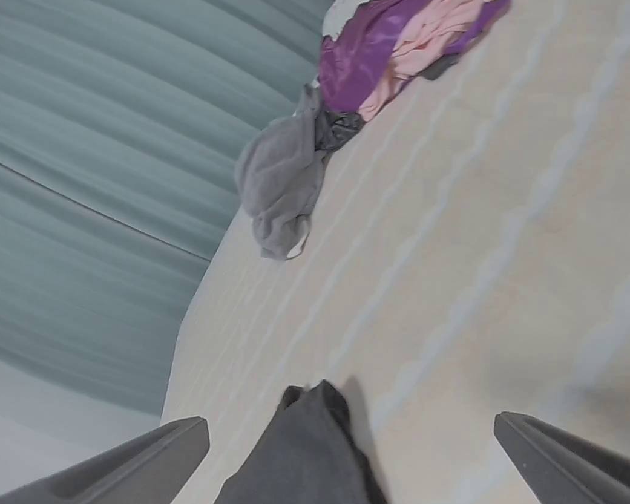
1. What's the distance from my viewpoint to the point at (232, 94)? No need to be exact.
142 cm
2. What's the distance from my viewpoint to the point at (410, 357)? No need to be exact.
19 cm
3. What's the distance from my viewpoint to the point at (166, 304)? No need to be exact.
185 cm
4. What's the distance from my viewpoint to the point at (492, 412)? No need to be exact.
12 cm
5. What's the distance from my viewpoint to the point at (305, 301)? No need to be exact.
36 cm
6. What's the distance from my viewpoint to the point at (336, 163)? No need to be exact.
47 cm
